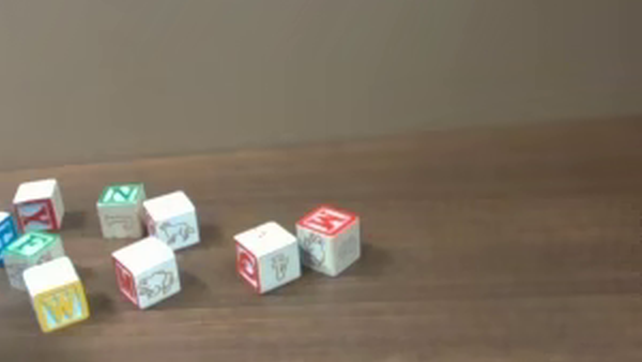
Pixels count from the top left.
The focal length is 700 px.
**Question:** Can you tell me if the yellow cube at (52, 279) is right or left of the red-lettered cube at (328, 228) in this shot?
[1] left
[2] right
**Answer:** [1] left

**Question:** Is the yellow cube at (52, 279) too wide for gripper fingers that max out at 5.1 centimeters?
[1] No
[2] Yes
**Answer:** [1] No

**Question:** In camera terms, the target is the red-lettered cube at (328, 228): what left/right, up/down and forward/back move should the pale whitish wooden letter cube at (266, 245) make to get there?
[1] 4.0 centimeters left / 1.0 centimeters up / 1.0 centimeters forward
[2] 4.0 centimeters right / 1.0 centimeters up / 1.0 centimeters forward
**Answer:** [2] 4.0 centimeters right / 1.0 centimeters up / 1.0 centimeters forward

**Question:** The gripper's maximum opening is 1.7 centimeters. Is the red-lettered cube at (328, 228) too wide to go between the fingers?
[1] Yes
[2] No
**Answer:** [1] Yes

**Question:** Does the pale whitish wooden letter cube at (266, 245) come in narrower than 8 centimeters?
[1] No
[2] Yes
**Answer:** [2] Yes

